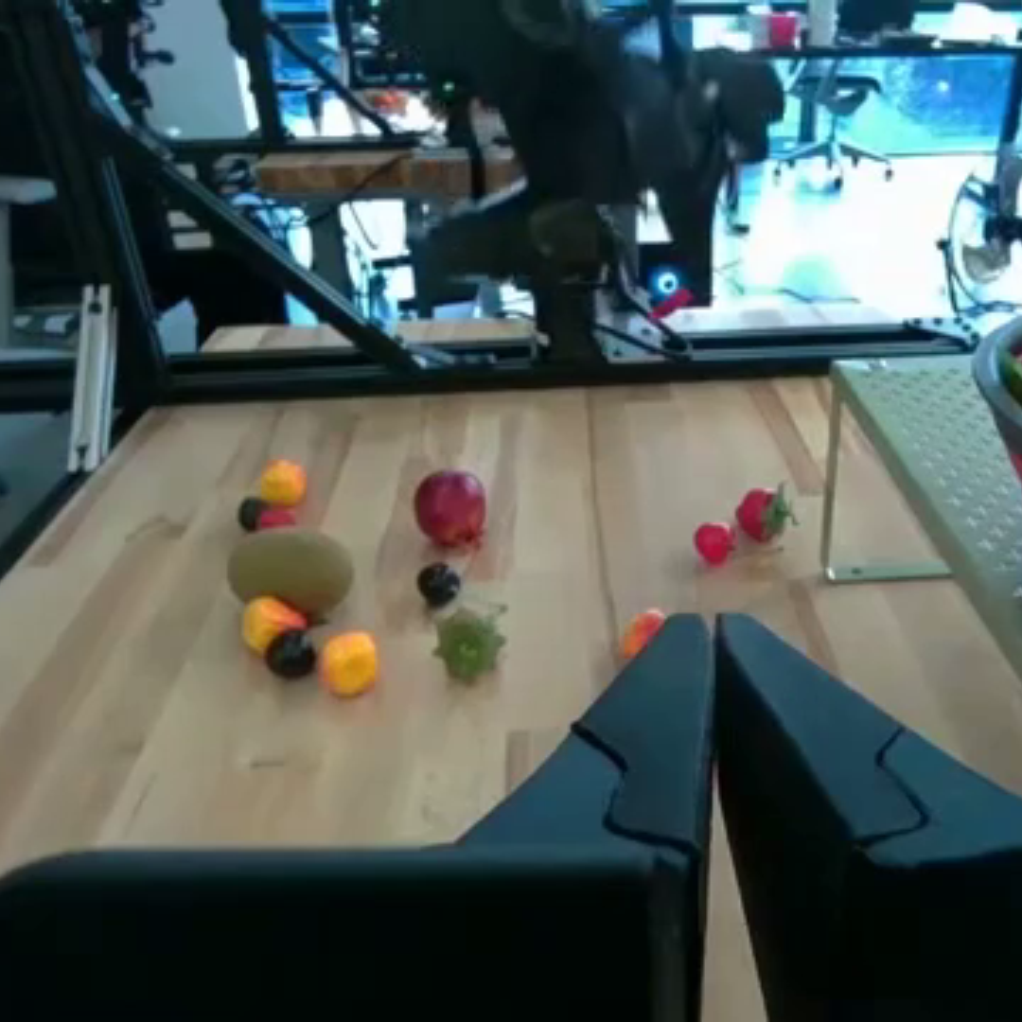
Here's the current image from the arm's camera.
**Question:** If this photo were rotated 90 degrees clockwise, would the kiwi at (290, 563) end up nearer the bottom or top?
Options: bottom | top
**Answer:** top

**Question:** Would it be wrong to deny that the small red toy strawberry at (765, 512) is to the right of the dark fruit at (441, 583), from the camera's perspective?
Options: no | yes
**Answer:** yes

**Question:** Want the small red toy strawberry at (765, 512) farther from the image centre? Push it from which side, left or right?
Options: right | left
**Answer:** left

